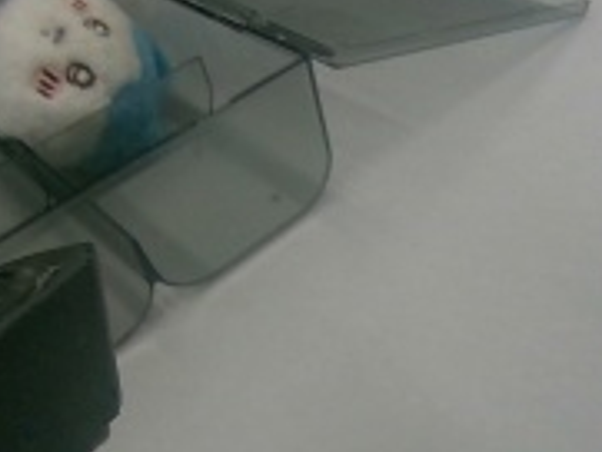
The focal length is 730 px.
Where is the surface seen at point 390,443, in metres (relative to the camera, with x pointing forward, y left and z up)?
(0.150, -0.019, -0.046)

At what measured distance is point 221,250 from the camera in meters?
0.20

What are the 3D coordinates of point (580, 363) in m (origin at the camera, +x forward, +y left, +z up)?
(0.153, -0.062, -0.031)

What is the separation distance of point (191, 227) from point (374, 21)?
0.14 m

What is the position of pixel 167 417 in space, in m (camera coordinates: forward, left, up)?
(0.169, 0.030, -0.044)

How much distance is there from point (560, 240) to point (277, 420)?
3.34 inches

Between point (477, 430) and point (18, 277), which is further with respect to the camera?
point (477, 430)

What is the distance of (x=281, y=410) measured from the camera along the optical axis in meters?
0.16

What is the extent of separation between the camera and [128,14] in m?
0.26

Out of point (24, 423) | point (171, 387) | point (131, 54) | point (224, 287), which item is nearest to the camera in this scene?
point (24, 423)

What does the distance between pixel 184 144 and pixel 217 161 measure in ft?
0.04

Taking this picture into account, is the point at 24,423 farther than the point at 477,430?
No

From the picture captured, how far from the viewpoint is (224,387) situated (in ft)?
0.56

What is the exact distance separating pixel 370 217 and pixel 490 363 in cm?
6.1

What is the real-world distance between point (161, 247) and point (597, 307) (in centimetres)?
10.7

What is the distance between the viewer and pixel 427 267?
7.29 inches

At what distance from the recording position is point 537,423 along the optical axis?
0.474 ft

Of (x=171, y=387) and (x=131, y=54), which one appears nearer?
(x=171, y=387)

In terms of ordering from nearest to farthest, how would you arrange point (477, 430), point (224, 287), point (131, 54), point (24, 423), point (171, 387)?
point (24, 423) → point (477, 430) → point (171, 387) → point (224, 287) → point (131, 54)

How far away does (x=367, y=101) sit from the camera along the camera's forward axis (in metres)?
0.25

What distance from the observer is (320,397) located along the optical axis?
163 millimetres

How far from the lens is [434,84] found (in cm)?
24.7

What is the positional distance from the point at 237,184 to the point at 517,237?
74 mm
